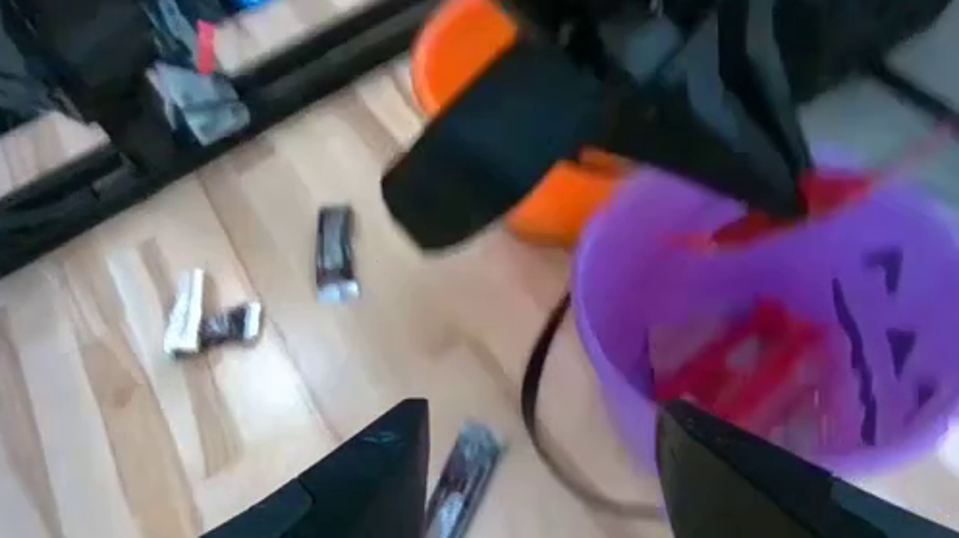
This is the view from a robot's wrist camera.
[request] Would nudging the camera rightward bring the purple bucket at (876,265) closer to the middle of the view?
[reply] yes
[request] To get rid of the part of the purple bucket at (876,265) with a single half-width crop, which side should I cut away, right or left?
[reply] right
